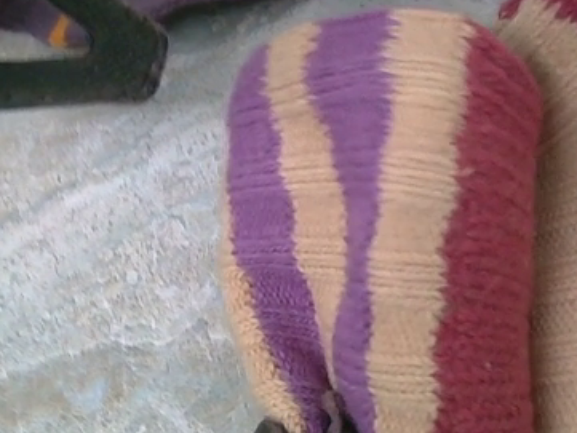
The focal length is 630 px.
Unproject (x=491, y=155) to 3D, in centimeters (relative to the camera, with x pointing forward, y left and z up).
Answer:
(7.7, -2.5, 0.7)

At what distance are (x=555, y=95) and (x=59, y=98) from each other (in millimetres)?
95

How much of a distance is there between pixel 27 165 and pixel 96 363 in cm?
8.0

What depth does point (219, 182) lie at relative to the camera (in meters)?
0.151

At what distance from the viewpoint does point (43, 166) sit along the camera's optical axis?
0.647ft

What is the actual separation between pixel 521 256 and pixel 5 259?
6.40 inches

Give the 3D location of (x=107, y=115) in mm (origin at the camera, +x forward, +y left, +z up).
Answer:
(186, 54, 30)

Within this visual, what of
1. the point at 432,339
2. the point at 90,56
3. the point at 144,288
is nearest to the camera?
the point at 432,339

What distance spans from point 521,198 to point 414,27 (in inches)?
1.01

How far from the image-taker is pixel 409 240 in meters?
0.076

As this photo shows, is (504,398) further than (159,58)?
No

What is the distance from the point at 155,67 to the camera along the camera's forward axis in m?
0.133

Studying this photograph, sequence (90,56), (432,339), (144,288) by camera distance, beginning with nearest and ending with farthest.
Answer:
(432,339) < (90,56) < (144,288)

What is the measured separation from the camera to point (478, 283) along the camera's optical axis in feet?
0.247

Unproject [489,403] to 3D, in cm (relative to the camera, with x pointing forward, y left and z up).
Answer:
(7.4, -2.4, -2.2)

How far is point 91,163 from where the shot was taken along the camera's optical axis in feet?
0.600

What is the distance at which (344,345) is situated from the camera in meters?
0.081

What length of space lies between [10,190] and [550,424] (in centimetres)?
17.8

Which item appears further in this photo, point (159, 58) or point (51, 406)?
point (51, 406)

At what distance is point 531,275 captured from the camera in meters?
0.082

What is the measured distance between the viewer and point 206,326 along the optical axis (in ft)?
0.454

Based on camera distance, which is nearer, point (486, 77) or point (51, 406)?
point (486, 77)

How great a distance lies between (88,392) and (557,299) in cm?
11.4
